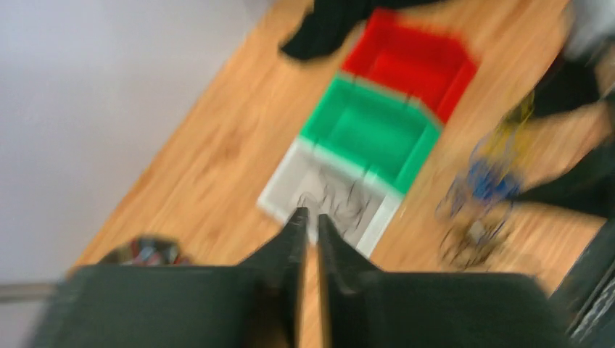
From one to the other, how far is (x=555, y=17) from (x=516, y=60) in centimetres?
9.2

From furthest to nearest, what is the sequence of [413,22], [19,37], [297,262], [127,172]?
[127,172]
[413,22]
[19,37]
[297,262]

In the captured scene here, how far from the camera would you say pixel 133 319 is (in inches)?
1.20

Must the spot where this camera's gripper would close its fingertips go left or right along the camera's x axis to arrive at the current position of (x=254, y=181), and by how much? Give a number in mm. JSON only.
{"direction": "left", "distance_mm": 109}

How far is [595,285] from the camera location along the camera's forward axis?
0.390m

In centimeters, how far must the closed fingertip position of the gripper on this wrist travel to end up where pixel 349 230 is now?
36.4

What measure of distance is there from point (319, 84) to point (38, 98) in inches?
17.74

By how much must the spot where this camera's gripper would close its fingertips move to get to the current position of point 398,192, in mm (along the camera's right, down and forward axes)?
(125, 4, 305)

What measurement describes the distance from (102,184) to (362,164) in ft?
1.718

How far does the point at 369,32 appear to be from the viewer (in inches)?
19.88

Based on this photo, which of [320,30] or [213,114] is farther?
[213,114]

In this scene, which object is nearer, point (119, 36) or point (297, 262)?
point (297, 262)

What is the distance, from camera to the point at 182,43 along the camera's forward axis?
1.930 ft

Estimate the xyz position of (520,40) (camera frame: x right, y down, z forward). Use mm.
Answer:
(336, -222, 501)

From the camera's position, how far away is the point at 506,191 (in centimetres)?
44.8

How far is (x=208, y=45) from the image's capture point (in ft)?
2.069

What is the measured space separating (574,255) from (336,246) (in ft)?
1.511

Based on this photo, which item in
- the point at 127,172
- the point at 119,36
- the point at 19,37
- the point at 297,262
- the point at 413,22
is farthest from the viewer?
the point at 127,172

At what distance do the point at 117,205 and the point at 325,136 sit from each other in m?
0.484

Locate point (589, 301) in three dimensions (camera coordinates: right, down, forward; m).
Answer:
(0.346, 0.156, 0.388)

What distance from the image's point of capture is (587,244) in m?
0.403

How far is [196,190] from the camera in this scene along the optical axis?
0.620 meters

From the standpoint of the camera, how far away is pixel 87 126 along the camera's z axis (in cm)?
54.0

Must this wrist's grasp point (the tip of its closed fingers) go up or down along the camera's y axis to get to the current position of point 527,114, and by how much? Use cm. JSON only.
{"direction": "up", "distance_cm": 7.9}

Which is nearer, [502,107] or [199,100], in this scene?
[502,107]

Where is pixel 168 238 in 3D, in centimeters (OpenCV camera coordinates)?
(-28.2, 11.9, 60.9)

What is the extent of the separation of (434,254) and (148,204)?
0.557 meters
